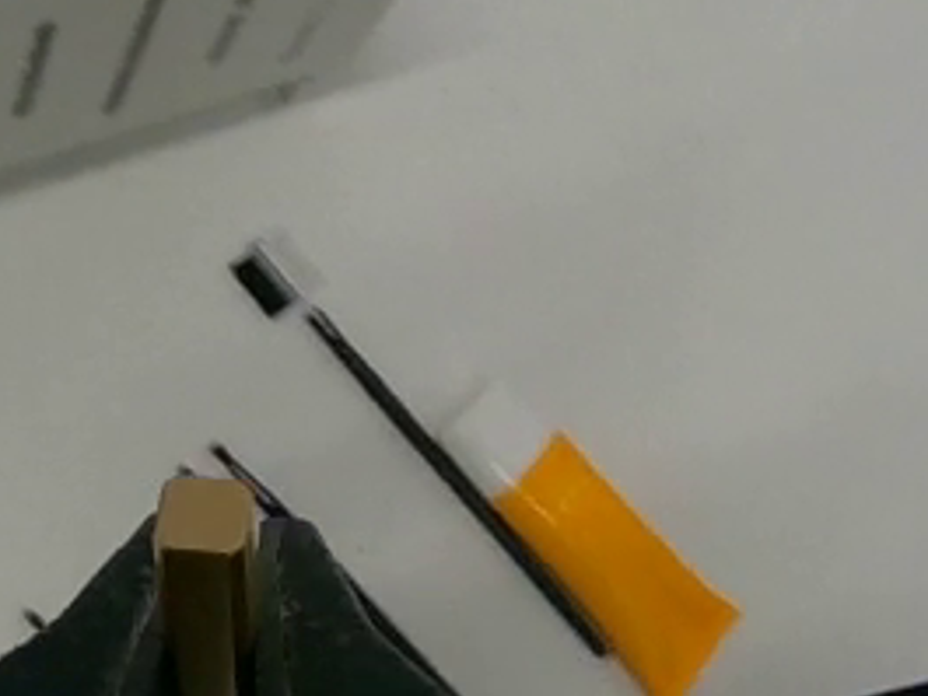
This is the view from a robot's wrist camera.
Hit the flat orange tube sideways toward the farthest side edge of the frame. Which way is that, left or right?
left

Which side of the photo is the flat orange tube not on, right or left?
left

